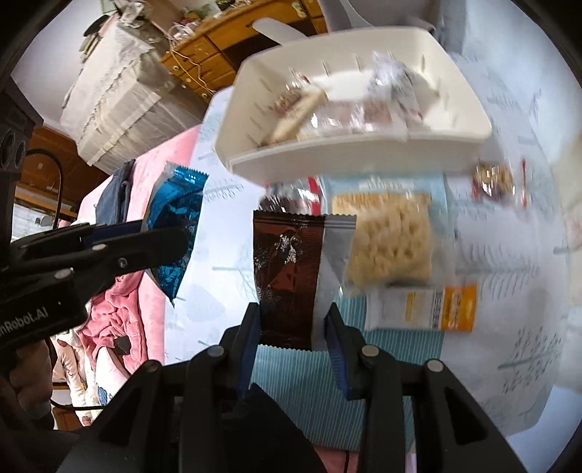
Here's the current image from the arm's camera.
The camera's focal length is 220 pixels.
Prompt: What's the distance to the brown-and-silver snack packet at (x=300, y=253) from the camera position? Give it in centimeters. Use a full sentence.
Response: The brown-and-silver snack packet at (x=300, y=253) has a depth from the camera of 10.7 centimetres.

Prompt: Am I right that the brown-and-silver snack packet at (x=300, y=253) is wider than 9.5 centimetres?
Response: no

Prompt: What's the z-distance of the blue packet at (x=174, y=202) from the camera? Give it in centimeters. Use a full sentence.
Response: The camera's distance to the blue packet at (x=174, y=202) comes out to 9.3 centimetres.

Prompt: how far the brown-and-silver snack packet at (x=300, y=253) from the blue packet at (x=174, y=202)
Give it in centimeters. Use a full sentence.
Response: The brown-and-silver snack packet at (x=300, y=253) and the blue packet at (x=174, y=202) sit about 6.6 centimetres from each other.

